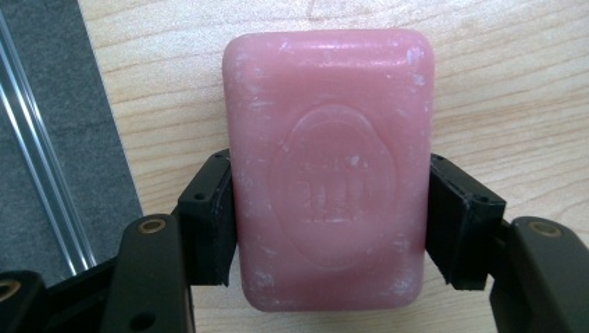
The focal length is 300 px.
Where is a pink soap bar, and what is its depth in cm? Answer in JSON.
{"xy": [328, 89], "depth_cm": 6.3}
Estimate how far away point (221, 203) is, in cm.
6.9
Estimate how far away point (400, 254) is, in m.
0.07
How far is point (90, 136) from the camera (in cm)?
77.5
